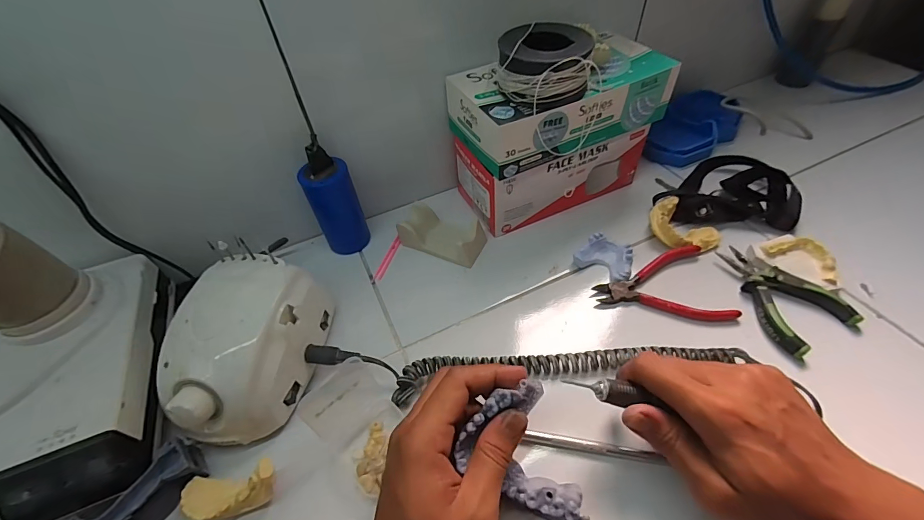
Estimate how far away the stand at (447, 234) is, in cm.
44.1
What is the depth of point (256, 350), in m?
0.29
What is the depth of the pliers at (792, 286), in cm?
36.9
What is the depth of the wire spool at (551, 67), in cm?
35.9
